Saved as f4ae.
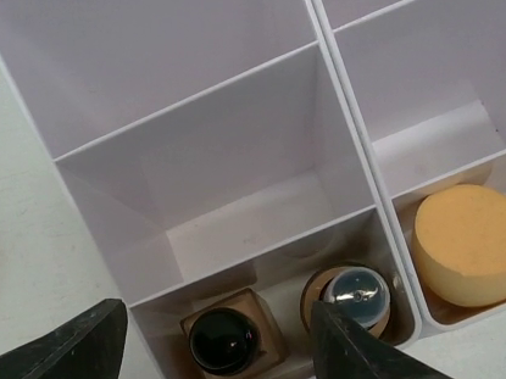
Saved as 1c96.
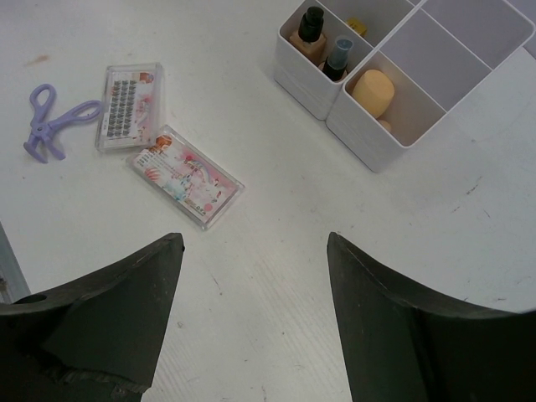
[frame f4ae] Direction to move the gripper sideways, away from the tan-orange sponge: left.
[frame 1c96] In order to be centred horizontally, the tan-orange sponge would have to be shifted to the left.
